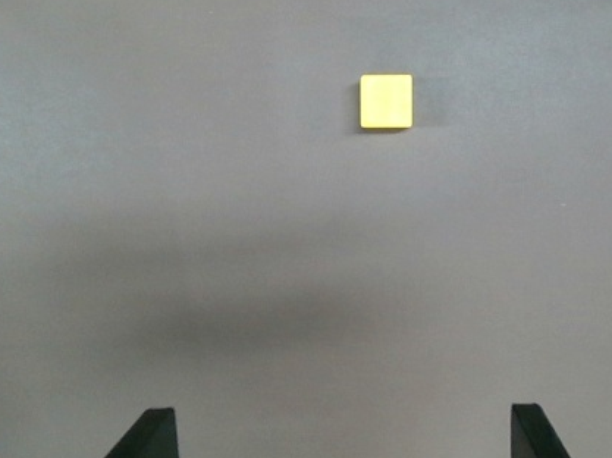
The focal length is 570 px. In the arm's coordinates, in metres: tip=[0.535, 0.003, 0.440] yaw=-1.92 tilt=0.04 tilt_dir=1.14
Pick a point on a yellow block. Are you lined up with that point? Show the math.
Yellow block: pixel (383, 96)
Spot straight below the gripper: (384, 218)
Gap right in the picture ≈ 0.001 m
Gap up in the picture ≈ 0.125 m
Picture right, in the arm's axes = (cos(yaw), sin(yaw)) = (cos(-1.92), sin(-1.92)) = (-0.342, -0.940)
Picture up, in the arm's axes = (-sin(yaw), cos(yaw)) = (0.940, -0.342)
Move = gap right × picture right + gap up × picture up = 0.001 × (-0.342, -0.940) + 0.125 × (0.940, -0.342) = (0.117, -0.044) m
Target = tip + move = (0.535, 0.003) + (0.117, -0.044) = (0.652, -0.041) m
Length of the move = √(0.117² + (-0.044)²) = 0.125 m
Lined up (within 0.02 m)? 0.125 ≥ 0.02, so no
